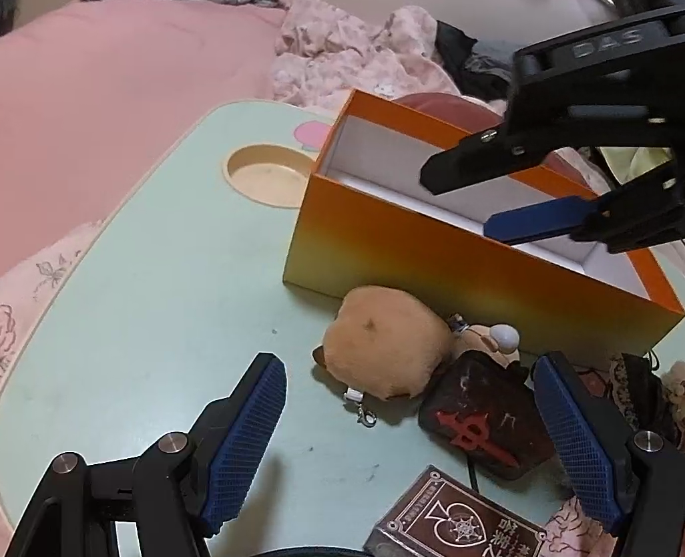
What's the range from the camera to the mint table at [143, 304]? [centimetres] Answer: Roughly 17.9 cm
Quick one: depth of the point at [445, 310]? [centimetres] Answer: Roughly 20.4 cm
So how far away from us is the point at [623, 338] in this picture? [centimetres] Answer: Roughly 20.4 cm
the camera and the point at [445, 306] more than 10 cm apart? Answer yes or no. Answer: Yes
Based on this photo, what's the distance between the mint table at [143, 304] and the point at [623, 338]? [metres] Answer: Roughly 0.264 m
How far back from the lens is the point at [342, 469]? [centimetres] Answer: Roughly 15.5 cm
